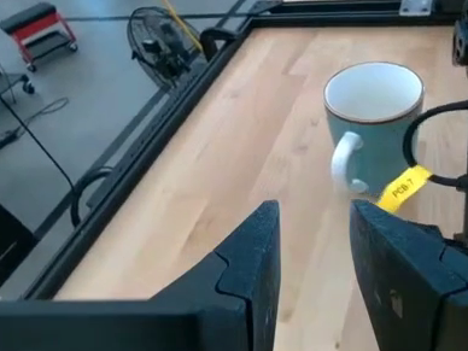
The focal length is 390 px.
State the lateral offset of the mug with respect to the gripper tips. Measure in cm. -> right by 8.3 cm
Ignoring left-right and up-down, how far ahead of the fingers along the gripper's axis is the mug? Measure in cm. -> 26.9 cm
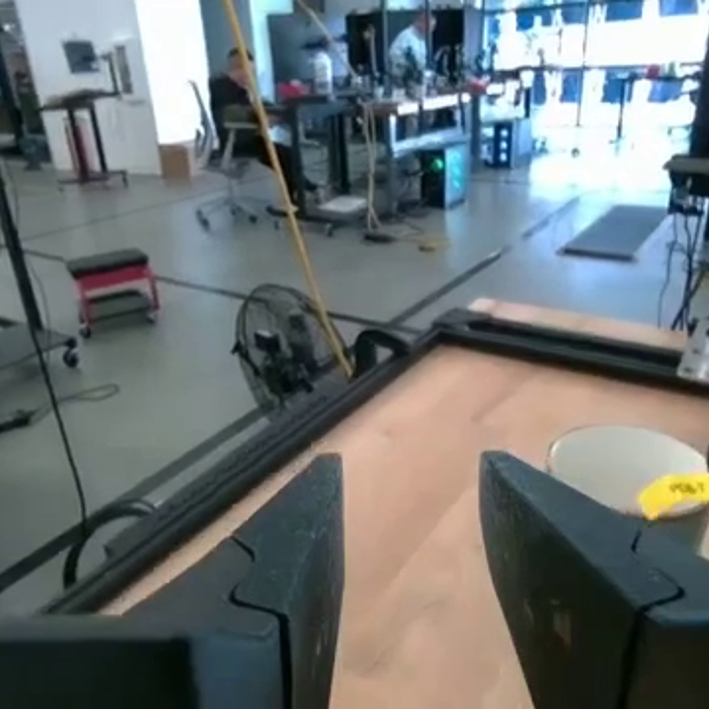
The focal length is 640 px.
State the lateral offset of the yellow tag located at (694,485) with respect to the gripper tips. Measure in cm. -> right by 17.8 cm
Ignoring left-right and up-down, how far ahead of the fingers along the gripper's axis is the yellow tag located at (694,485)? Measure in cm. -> 20.6 cm
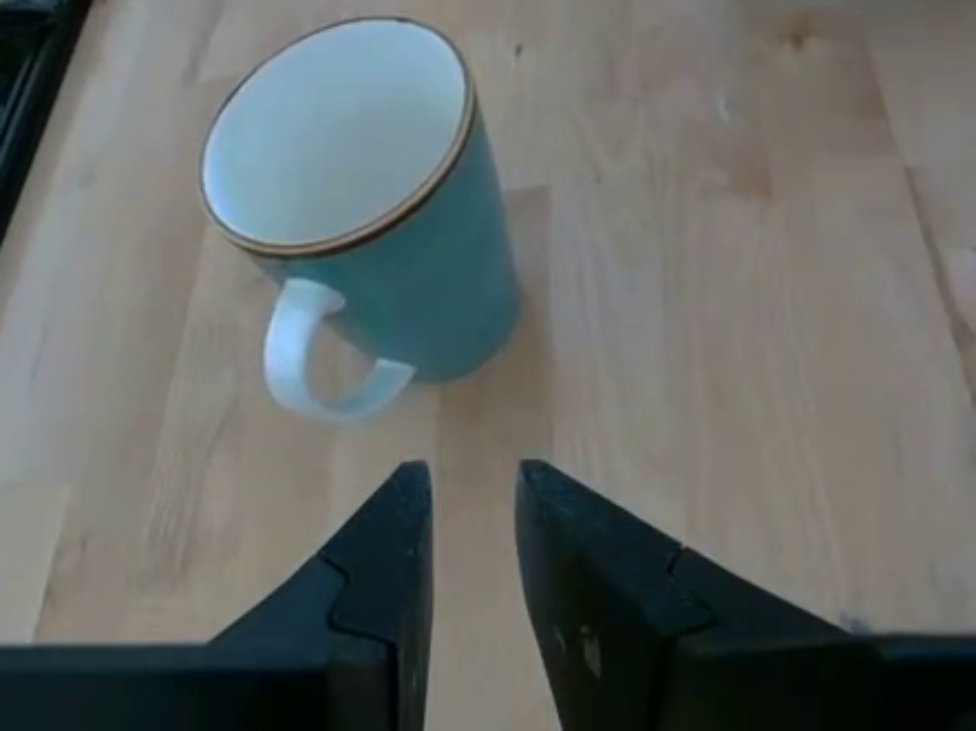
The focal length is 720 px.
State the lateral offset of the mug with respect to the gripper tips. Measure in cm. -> left by 2.7 cm
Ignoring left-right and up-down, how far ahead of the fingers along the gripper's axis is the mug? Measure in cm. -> 12.2 cm
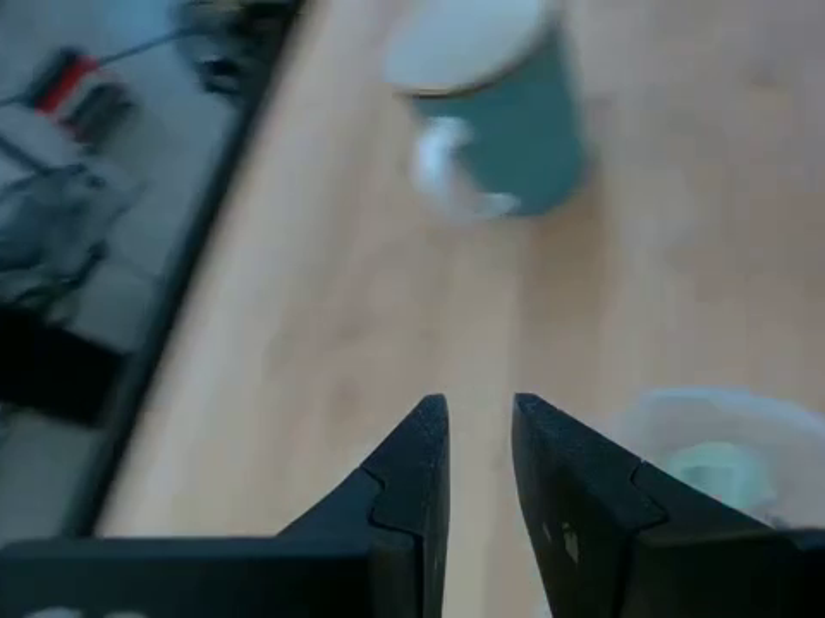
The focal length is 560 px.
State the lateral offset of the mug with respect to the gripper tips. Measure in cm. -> right by 1.5 cm
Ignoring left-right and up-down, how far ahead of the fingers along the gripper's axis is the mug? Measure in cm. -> 18.9 cm
